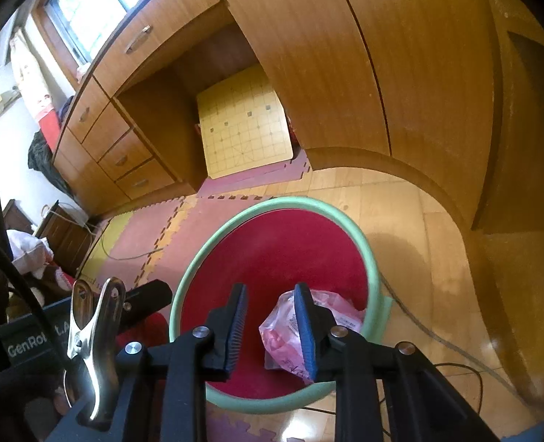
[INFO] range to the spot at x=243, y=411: 5.4 in
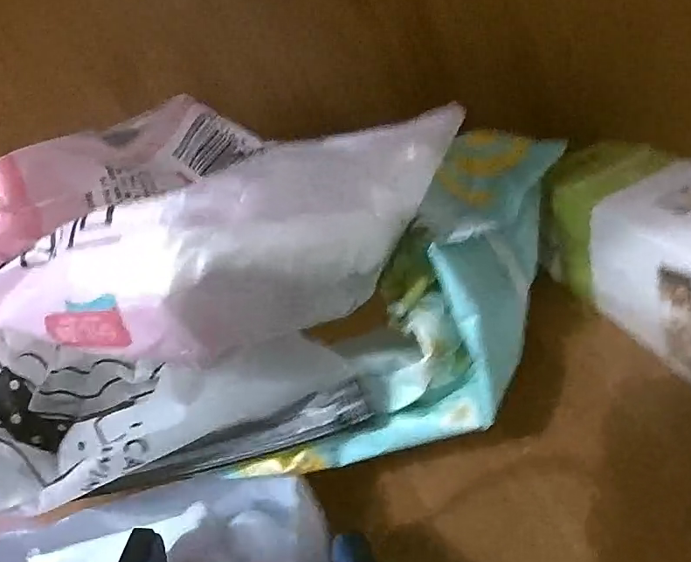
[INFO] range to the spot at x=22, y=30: 9.0 in
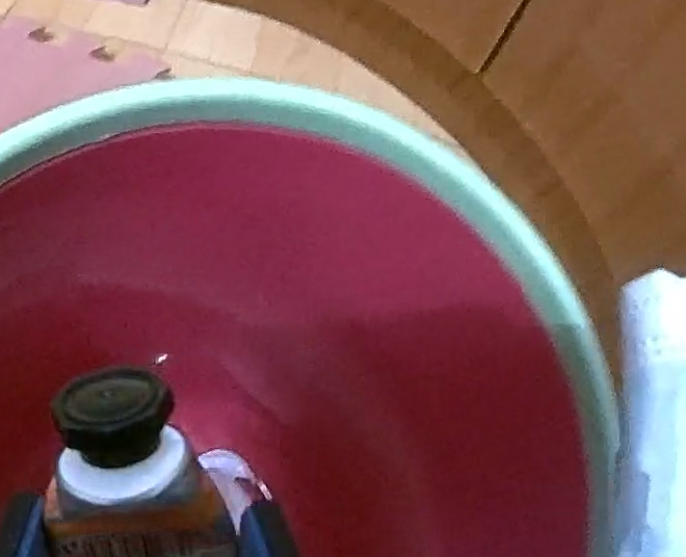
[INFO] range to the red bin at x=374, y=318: 9.5 in
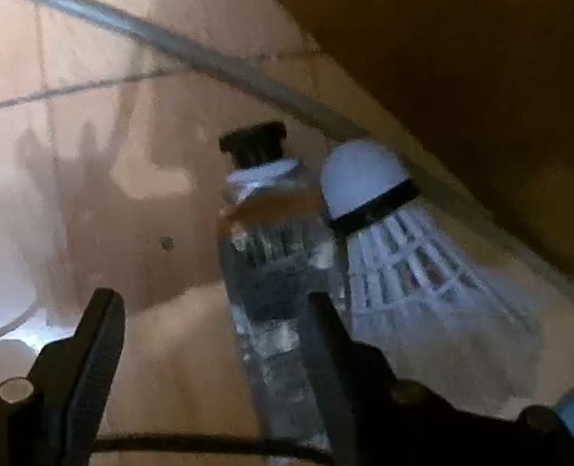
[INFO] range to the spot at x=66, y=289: 4.9 in
